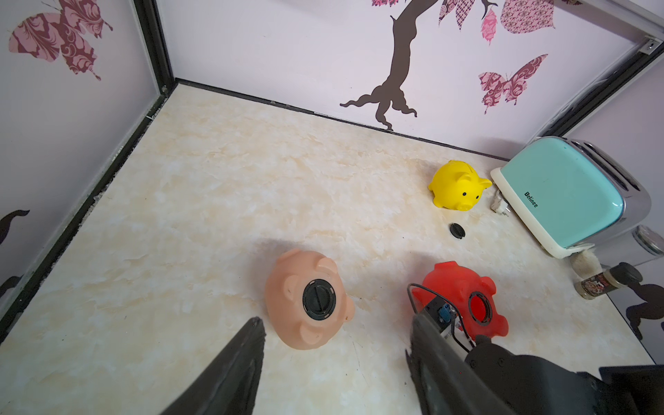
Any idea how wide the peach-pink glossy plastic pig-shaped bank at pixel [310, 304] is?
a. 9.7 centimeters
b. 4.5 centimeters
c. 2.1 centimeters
a. 9.7 centimeters
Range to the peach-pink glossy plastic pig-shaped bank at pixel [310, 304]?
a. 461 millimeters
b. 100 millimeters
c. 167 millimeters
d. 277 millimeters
d. 277 millimeters
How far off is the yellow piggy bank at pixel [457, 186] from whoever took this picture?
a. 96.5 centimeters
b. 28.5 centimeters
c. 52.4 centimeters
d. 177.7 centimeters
c. 52.4 centimeters
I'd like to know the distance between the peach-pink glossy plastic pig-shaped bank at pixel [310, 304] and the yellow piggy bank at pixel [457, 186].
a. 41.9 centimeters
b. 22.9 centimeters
a. 41.9 centimeters
